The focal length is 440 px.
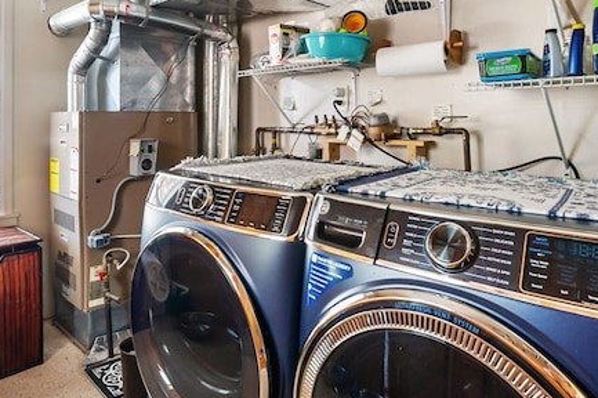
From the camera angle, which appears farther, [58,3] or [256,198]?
[58,3]

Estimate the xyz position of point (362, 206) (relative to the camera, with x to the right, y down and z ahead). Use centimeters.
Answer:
(14, 1, 104)

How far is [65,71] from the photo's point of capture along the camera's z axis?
278 centimetres

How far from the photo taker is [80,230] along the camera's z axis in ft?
7.80

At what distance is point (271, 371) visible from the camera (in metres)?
1.14

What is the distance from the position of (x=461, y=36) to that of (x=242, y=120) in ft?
4.55

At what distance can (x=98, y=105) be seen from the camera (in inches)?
108

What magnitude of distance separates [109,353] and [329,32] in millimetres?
1981

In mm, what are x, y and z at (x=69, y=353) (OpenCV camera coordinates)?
(-1299, 866, 2468)

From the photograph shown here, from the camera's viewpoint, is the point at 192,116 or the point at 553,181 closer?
the point at 553,181

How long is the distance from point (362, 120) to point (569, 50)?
87cm

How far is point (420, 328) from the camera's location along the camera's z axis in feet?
2.87

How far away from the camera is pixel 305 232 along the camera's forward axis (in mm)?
1113

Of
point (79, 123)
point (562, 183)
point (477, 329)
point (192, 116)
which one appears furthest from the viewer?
point (192, 116)

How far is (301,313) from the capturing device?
3.62ft

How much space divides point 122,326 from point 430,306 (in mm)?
2276

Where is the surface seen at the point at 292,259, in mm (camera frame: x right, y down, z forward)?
(-21, 145, 1113)

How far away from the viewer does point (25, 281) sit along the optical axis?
7.36ft

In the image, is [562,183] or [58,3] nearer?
[562,183]

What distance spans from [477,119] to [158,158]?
1749 millimetres

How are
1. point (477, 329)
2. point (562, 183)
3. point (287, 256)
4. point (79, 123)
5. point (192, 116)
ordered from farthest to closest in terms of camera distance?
point (192, 116)
point (79, 123)
point (562, 183)
point (287, 256)
point (477, 329)

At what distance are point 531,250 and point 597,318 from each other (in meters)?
0.13

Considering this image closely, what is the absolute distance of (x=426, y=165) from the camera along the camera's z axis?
174cm
